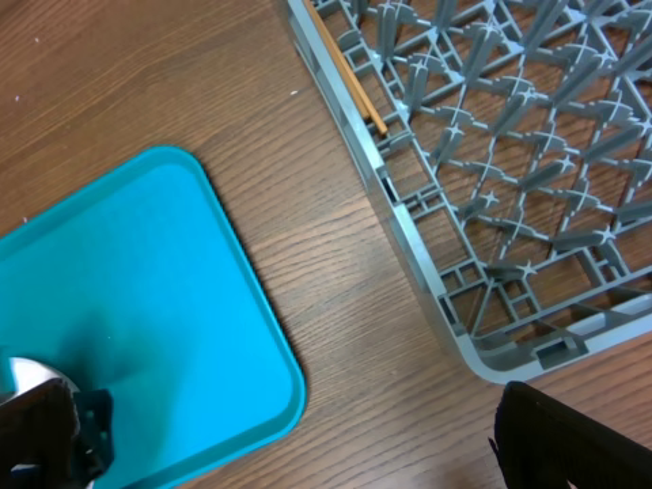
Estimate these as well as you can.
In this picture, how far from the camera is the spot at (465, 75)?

15.0 inches

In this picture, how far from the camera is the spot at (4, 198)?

18.1 inches

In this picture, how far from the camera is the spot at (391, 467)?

15.7 inches

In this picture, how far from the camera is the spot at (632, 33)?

15.0 inches

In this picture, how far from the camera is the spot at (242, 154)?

16.9 inches

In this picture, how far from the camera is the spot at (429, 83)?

15.5 inches

